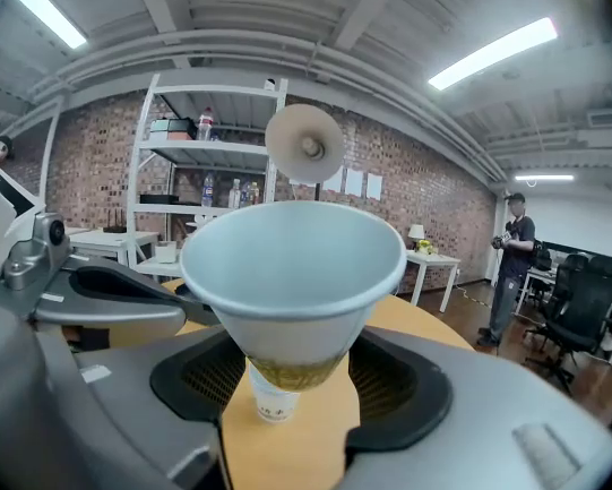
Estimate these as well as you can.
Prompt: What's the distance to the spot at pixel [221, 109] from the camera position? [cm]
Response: 104.1

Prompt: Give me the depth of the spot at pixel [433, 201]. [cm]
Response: 221.0

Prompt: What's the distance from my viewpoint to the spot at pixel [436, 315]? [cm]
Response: 183.0

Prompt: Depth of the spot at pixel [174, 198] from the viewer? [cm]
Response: 95.8

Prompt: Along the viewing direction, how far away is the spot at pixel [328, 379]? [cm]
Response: 25.9

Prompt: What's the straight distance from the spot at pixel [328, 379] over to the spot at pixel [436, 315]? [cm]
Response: 237.3

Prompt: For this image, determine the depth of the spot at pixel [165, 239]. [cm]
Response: 134.3

